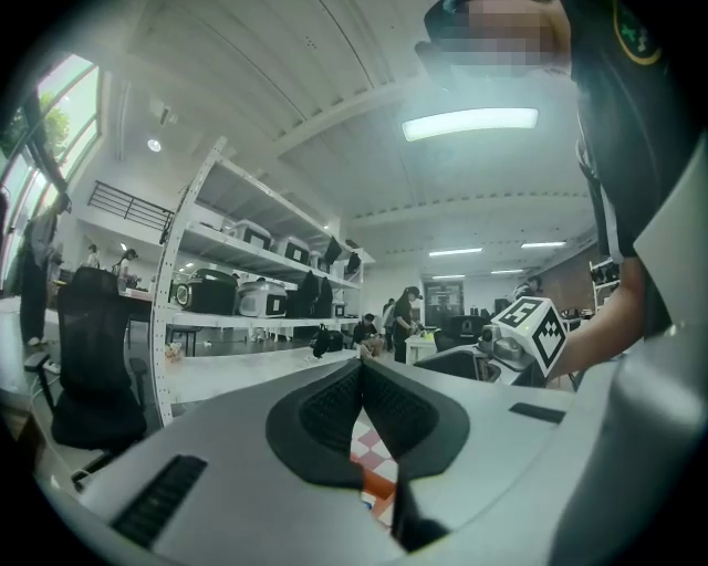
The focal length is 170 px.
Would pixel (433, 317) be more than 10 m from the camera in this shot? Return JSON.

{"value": false}

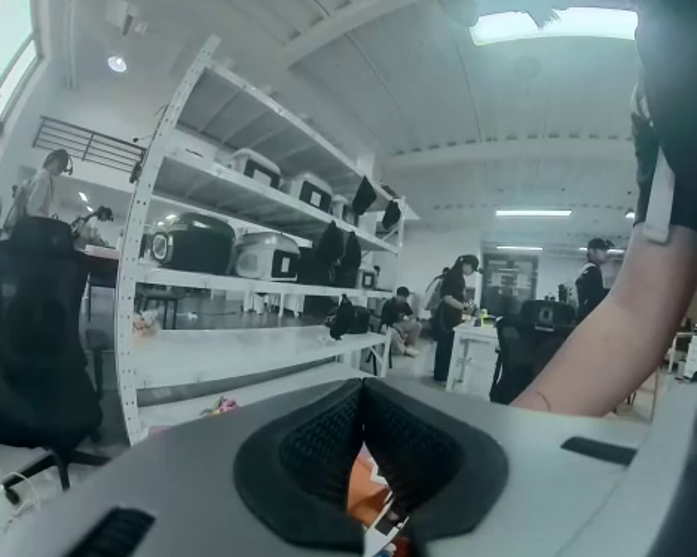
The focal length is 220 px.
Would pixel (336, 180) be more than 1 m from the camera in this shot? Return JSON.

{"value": true}

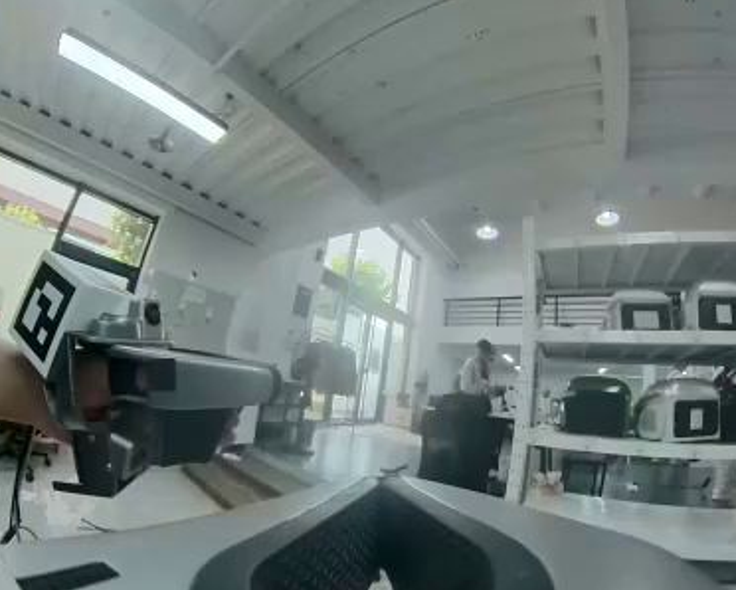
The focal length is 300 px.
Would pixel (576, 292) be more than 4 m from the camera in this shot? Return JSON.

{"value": false}

